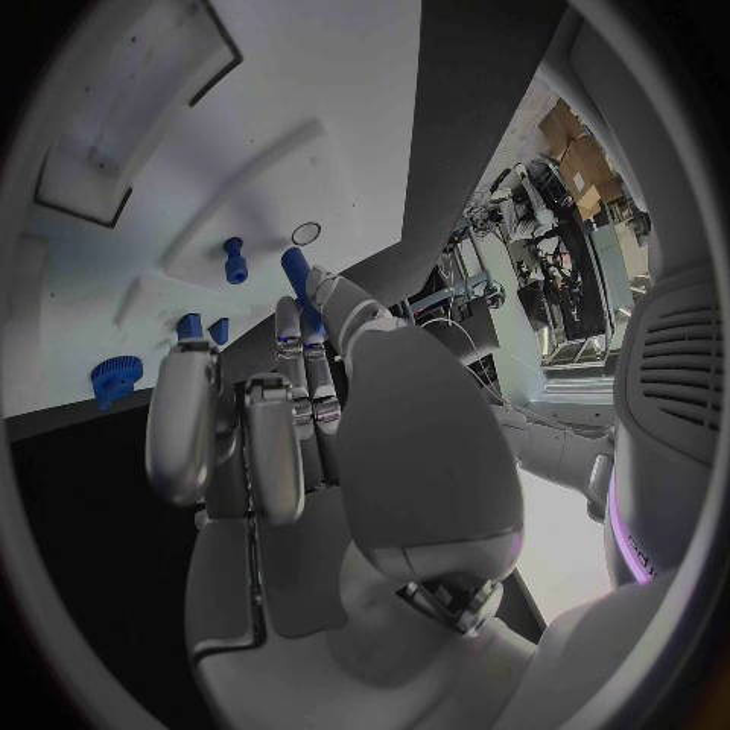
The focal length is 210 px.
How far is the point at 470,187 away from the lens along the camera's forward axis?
0.17 meters

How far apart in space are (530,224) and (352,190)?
9.611 ft

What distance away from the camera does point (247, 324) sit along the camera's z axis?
0.23 meters

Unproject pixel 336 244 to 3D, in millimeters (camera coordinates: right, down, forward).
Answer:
(-20, -86, 171)

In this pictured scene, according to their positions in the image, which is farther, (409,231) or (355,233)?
(409,231)

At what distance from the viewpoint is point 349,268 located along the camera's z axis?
239 mm

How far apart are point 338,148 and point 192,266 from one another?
0.10 m

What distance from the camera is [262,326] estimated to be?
0.888 ft

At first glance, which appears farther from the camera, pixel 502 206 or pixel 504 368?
pixel 504 368

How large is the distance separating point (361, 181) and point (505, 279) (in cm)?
354.9

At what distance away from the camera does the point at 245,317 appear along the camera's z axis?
20.7 cm

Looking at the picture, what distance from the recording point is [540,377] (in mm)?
2630

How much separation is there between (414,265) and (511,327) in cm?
336.6

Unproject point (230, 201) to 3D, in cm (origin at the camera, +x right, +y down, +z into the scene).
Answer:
(-6.3, -6.3, 7.6)

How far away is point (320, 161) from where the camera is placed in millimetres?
85

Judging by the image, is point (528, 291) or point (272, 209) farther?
point (528, 291)

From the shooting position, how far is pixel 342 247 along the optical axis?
18.1 centimetres
